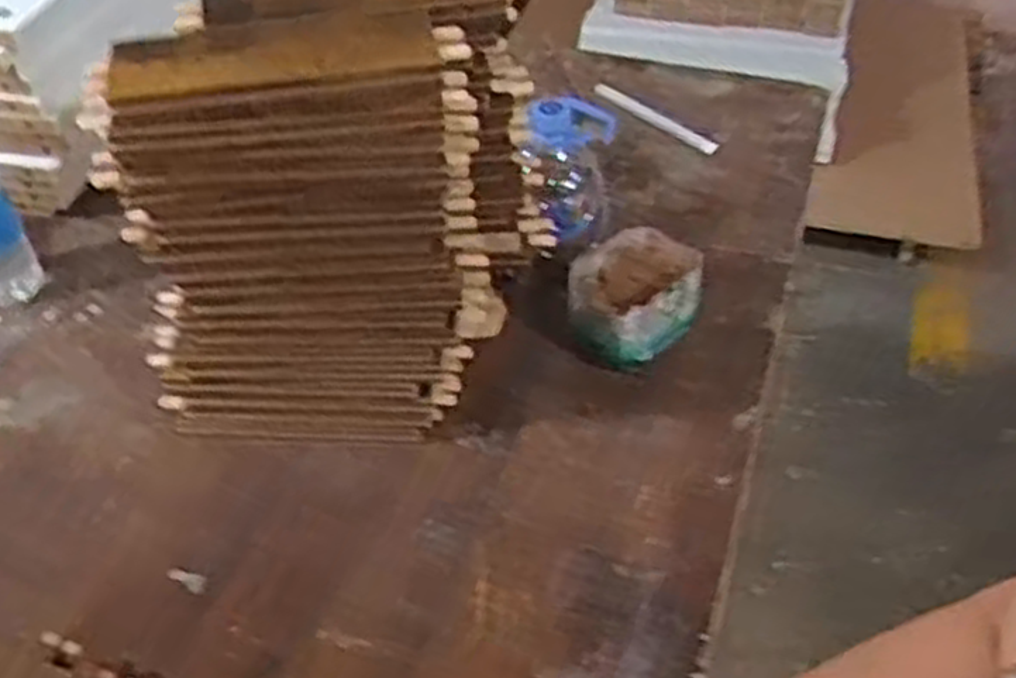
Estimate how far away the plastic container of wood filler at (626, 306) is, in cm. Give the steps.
Opposite edges: (635, 226), (635, 367)
Actual size ~ 11.0 cm
Size in pixels = 367 - 226 = 141 px
Focal length ~ 1090 px
Distance = focal length * actual size / size in pixels = 1090 * 11.0 / 141 = 85.0 cm
